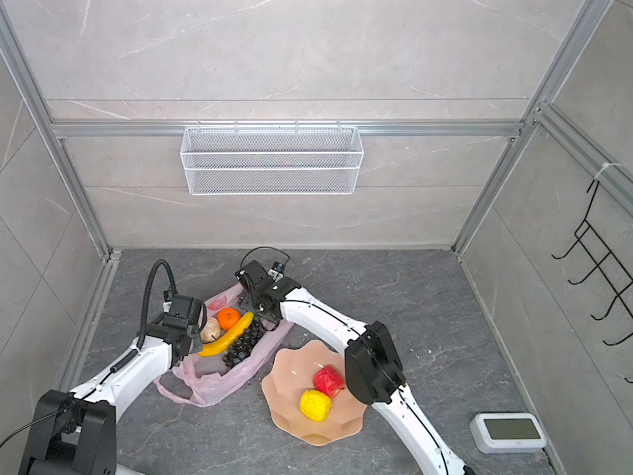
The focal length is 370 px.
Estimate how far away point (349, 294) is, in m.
1.114
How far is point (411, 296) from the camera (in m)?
1.114
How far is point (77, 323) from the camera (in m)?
1.110
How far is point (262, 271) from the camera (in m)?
0.838
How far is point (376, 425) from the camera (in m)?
0.867
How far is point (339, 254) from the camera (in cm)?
122.0
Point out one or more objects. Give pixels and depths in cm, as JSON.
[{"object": "yellow fake lemon", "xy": [313, 402], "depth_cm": 83.8}]
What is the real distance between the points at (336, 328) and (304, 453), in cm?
34.0
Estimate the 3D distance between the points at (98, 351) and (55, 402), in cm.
58.3
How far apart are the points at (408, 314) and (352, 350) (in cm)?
51.5
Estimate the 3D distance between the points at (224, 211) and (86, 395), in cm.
78.8
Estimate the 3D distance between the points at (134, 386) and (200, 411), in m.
0.388
